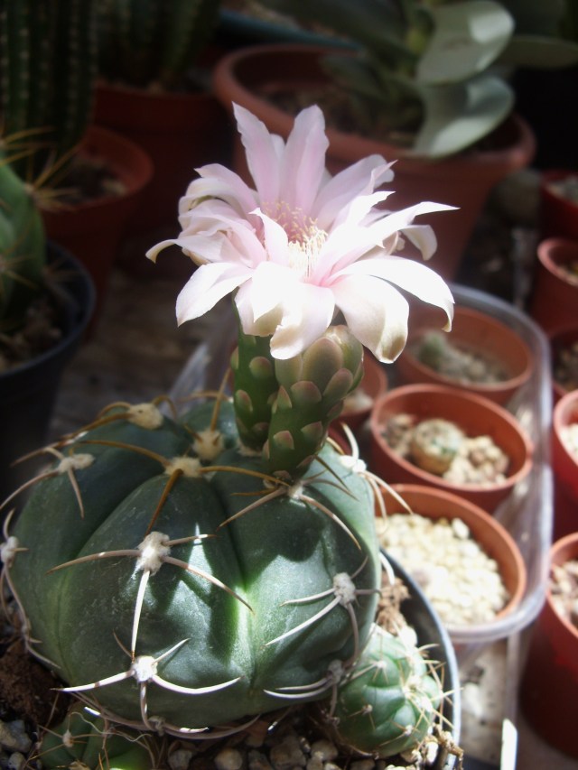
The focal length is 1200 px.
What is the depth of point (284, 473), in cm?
33.7
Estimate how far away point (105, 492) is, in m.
0.340
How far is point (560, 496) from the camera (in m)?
0.505
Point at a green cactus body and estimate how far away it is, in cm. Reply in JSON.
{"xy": [180, 593], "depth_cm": 32.4}
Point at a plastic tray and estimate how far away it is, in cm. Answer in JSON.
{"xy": [515, 507], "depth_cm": 50.6}
